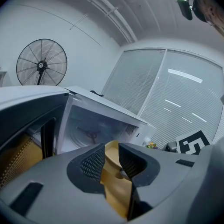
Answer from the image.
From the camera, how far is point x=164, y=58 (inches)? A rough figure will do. 31 in
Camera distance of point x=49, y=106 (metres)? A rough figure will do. 0.06 m
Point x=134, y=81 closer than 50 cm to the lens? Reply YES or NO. NO
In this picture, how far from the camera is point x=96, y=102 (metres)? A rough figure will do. 0.17 m
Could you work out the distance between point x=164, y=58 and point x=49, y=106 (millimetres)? 1531 mm
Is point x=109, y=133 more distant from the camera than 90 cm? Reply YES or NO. NO
